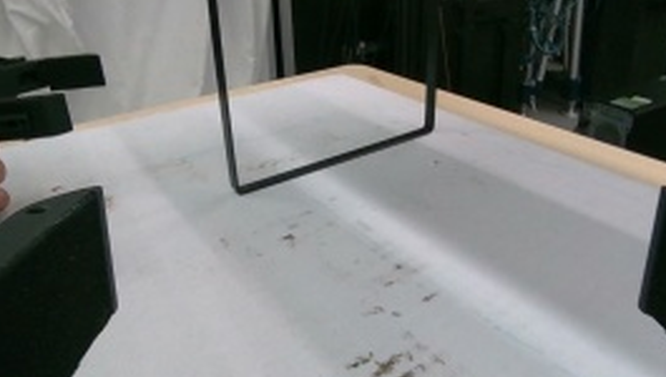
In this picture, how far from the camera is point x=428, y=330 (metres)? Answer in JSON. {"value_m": 0.275}
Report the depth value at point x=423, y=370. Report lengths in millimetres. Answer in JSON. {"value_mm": 252}
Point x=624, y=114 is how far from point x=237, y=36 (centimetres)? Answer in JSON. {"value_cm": 120.6}
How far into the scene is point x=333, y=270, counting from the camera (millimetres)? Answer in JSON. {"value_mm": 323}
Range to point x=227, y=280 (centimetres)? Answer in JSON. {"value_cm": 31.9}
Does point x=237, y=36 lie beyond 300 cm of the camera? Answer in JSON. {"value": false}
